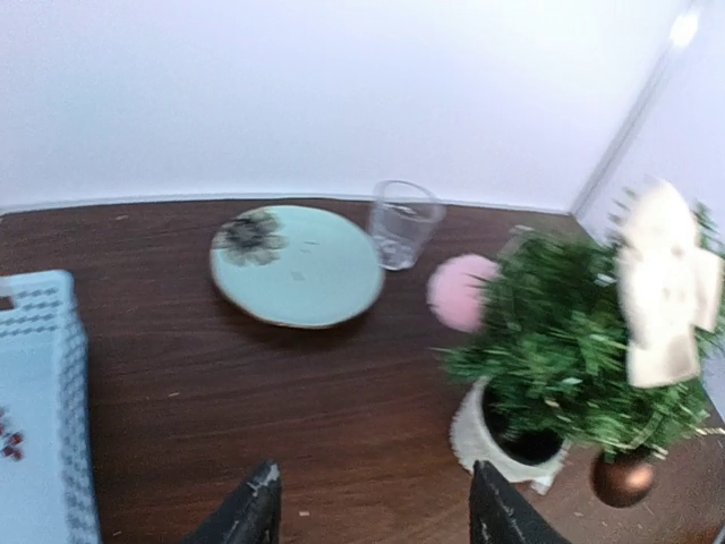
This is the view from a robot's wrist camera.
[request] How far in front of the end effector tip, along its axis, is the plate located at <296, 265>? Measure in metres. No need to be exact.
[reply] 0.34
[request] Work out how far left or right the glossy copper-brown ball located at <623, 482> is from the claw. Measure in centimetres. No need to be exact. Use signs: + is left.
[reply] -16
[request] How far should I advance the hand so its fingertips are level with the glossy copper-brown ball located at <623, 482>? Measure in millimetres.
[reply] 54
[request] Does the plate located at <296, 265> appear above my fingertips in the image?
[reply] yes
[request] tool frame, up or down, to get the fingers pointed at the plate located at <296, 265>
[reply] down
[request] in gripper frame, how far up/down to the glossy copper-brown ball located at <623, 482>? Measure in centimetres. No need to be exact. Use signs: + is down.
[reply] 10
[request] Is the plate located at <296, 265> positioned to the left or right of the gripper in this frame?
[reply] left
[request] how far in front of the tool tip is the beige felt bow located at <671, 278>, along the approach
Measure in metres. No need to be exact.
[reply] 0.07
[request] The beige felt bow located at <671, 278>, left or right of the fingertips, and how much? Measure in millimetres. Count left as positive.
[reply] -140
